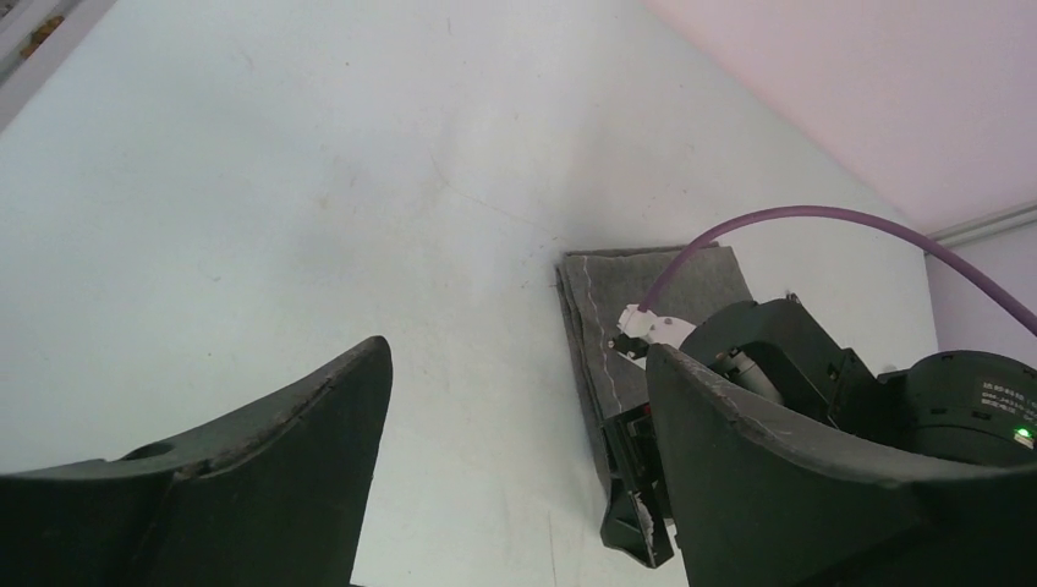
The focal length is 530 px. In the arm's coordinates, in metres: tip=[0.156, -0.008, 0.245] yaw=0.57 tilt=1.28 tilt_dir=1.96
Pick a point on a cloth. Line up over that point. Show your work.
Cloth: at (607, 278)
Spot straight below the gripper: (334, 431)
Error right in the image ≈ 0.236 m
Error up in the image ≈ 0.153 m
Image right, in the arm's axes = (cos(yaw), sin(yaw)) = (cos(0.57), sin(0.57)) = (0.842, 0.540)
Image up, in the arm's axes = (-sin(yaw), cos(yaw)) = (-0.540, 0.842)
Move = error right · image right + error up · image up = 0.236 · (0.842, 0.540) + 0.153 · (-0.540, 0.842) = (0.116, 0.256) m
Goal = tip + move = (0.156, -0.008) + (0.116, 0.256) = (0.272, 0.248) m
Distance to move = √(0.116² + 0.256²) = 0.281 m
Lined up before moving (within 0.02 m)? 0.281 ≥ 0.02, so no
